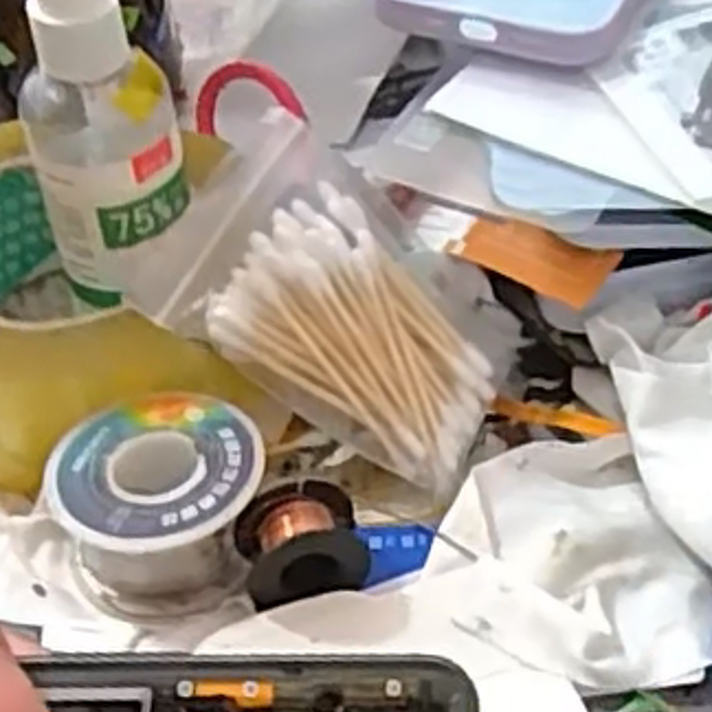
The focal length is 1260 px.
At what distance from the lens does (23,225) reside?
409 millimetres

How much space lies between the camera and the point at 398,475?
0.346m

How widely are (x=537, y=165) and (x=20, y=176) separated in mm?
162

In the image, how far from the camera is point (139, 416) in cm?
33.4

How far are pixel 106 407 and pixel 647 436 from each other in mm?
142

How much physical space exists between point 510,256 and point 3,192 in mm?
159

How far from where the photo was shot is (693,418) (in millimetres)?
321

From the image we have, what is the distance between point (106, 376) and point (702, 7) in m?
0.211

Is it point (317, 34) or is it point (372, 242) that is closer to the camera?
point (372, 242)

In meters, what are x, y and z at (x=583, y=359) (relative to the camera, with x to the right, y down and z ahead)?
(0.067, 0.001, 0.367)

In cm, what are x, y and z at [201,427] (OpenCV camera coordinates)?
(-4.0, 1.9, 33.0)

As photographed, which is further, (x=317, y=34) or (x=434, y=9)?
(x=317, y=34)

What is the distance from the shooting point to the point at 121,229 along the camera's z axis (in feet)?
1.135

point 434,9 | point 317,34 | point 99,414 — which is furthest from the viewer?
point 317,34

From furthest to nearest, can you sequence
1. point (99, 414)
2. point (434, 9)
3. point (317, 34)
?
point (317, 34)
point (434, 9)
point (99, 414)

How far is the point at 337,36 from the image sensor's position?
1.608 ft

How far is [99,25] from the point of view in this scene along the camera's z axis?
1.033 feet

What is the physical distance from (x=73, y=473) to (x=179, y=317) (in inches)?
1.89

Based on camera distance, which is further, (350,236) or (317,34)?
(317,34)

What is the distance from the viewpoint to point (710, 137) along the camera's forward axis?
0.344 meters

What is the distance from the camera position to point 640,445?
1.057ft

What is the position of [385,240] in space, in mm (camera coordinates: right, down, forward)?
(9, -33, 361)
